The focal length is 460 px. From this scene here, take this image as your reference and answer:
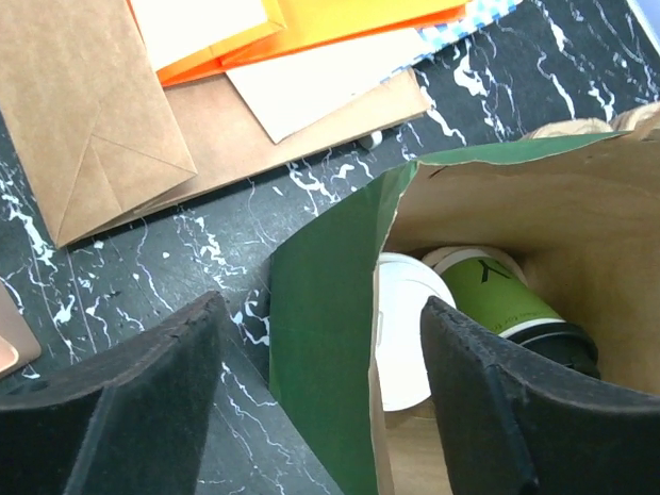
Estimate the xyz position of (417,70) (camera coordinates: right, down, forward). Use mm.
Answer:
(83, -166, 431)

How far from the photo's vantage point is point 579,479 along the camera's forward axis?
2.34 inches

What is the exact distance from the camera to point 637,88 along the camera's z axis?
0.50 m

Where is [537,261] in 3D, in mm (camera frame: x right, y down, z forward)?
(163, 11, 362)

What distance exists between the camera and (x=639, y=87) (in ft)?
1.63

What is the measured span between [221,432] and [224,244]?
0.14 metres

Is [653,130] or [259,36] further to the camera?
[259,36]

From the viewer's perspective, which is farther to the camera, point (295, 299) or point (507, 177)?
point (295, 299)

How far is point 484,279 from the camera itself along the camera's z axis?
1.067ft

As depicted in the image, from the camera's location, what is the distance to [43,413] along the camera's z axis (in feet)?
0.18

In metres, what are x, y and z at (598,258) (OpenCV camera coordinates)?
(0.178, 0.007, 0.302)

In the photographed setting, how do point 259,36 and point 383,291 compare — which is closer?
point 383,291

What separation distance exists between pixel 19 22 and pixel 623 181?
1.282ft

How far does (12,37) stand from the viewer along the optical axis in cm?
32.3

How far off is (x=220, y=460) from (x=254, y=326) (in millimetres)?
103

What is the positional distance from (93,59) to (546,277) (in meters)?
0.36

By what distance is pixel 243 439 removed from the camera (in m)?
0.35

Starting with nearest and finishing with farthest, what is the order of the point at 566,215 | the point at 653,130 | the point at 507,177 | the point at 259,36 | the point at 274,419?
the point at 653,130
the point at 507,177
the point at 566,215
the point at 259,36
the point at 274,419

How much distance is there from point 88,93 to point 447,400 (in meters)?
0.31

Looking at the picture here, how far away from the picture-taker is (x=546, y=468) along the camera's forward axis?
0.07 meters

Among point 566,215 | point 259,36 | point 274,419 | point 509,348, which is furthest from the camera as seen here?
point 274,419

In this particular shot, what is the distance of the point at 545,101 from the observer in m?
0.46

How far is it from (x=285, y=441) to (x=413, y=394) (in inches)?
5.91
